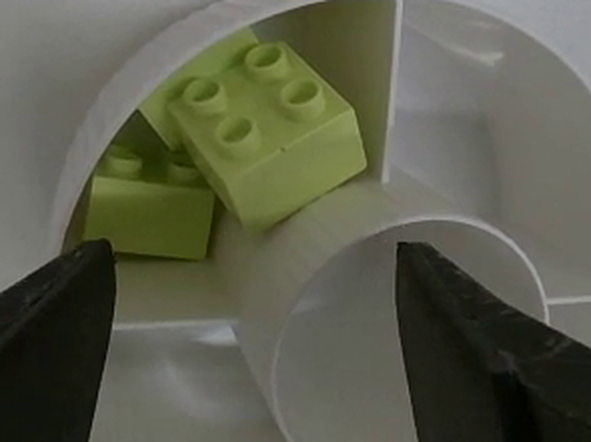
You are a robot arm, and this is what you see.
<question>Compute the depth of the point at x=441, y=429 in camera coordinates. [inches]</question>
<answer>about 4.3 in</answer>
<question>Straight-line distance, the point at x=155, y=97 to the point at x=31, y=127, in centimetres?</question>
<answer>about 8.5 cm</answer>
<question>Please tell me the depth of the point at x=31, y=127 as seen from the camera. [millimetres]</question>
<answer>about 242 mm</answer>
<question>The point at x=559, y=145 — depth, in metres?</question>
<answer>about 0.201 m</answer>
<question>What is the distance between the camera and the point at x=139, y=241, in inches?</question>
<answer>about 8.0 in</answer>
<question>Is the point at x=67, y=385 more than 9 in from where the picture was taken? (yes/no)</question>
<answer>no</answer>
